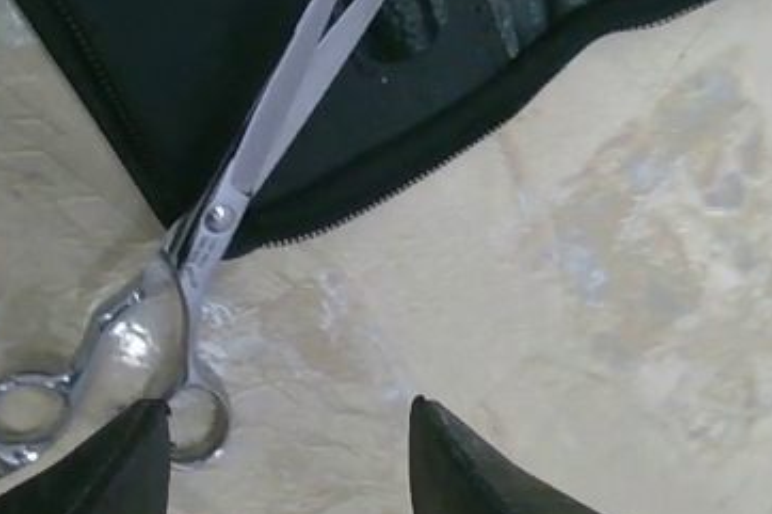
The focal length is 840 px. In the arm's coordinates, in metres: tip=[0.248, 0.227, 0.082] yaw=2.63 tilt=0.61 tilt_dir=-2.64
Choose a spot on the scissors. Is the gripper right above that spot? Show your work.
Scissors: at (197, 242)
Going straight down, the gripper lands at: (205, 308)
Offset right in the picture ≈ -0.004 m
Offset up in the picture ≈ 0.020 m
Picture right, in the arm's axes = (cos(yaw), sin(yaw)) = (cos(2.63), sin(2.63)) = (-0.872, 0.490)
Picture up, in the arm's axes = (-sin(yaw), cos(yaw)) = (-0.490, -0.872)
Move = offset right × picture right + offset up × picture up = -0.004 × (-0.872, 0.490) + 0.020 × (-0.490, -0.872) = (-0.006, -0.019) m
New position = tip + move = (0.248, 0.227) + (-0.006, -0.019) = (0.242, 0.208) m
Length of the move = √((-0.006)² + (-0.019)²) = 0.01992 m
Lined up (within 0.02 m)? 0.01992 < 0.02, so yes
